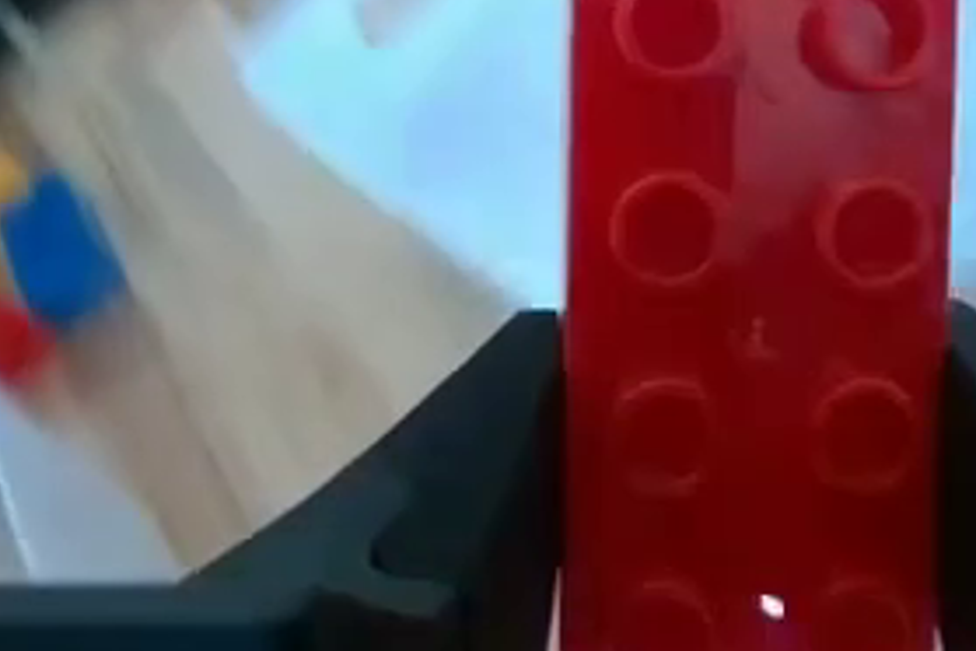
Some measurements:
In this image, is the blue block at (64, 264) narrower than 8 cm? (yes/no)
Yes.

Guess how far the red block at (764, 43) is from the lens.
9.0 cm.

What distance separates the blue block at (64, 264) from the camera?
42.1 cm.

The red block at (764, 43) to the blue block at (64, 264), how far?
39.6 cm.

